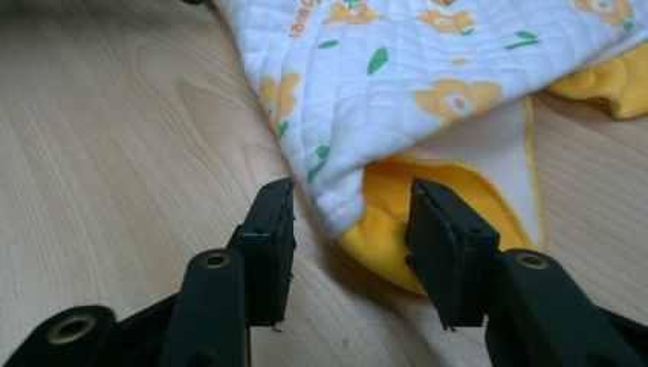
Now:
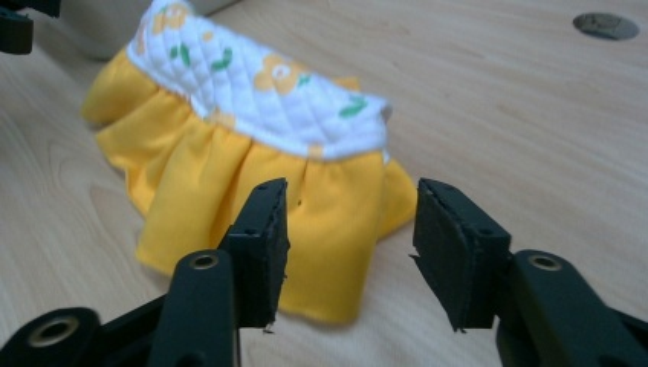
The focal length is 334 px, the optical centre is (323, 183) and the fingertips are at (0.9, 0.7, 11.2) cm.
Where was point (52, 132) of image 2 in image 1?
[124, 11]
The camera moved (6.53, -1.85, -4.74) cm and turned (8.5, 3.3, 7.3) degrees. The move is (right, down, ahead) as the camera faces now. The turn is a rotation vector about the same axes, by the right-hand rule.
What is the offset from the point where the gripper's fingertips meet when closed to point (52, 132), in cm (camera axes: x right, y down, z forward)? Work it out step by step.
Match in image 1: (124, 11)
Lens distortion: small
Without the rotation = (124, 11) rotated by (-8.5, -3.3, -7.3) degrees = (92, 91)
Parallax in y = 91 - 132 = -41 px
Pixels from centre = 91 - 183 = -92 px
Depth = (focal length * move down - pixels from centre * move ahead) / parallax = (334 * (-1.85) - (-92) * (-4.74)) / (-41) = (-617.9 - 436.08) / (-41) = -1053.98 / (-41) = 25.7 cm
Right of the camera ~ -21.1 cm
Down from the camera ~ -3.9 cm
Offset = (right, down, depth) - fingertips = (-21.1, -3.9, 25.7) - (0.9, 0.7, 11.2) = (-22.0, -4.6, 14.5) cm
Would closing now pinch that exact spot? no
